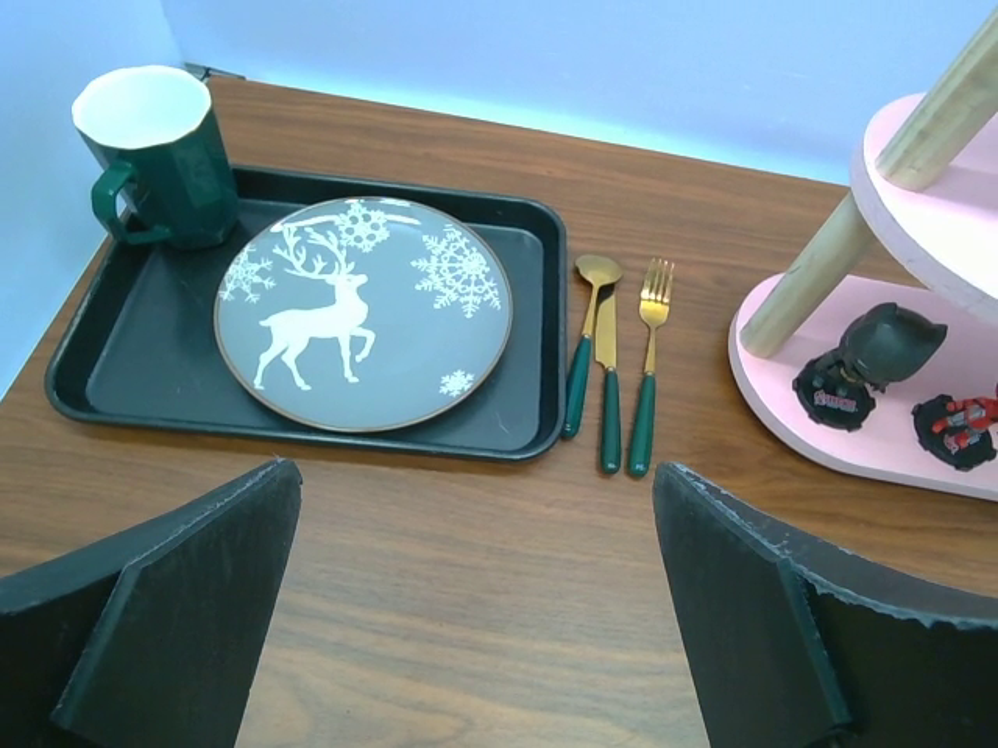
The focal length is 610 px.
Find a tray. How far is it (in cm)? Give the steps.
Position in the image: (136, 362)
Edge pixels: (90, 287), (563, 332)
Size in pixels = √((563 - 90)² + (332 - 287)²) = 475 px
Physical size ≈ 33.9 cm
Distance from the camera = focal length × physical size / size in pixels = 610 × 33.9 / 475 = 43.5 cm
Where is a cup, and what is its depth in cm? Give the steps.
Position in the image: (147, 123)
Edge pixels: (105, 170), (223, 145)
Size in pixels = √((223 - 105)² + (170 - 145)²) = 121 px
Physical size ≈ 7.7 cm
Distance from the camera = focal length × physical size / size in pixels = 610 × 7.7 / 121 = 38.8 cm
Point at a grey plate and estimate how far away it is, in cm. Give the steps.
Position in the image: (365, 315)
Edge pixels: (215, 314), (510, 314)
Size in pixels = 510 - 215 = 295 px
Physical size ≈ 21.0 cm
Distance from the camera = focal length × physical size / size in pixels = 610 × 21.0 / 295 = 43.4 cm
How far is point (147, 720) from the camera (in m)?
0.085
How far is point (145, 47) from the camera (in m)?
0.553
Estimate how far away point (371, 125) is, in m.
0.581
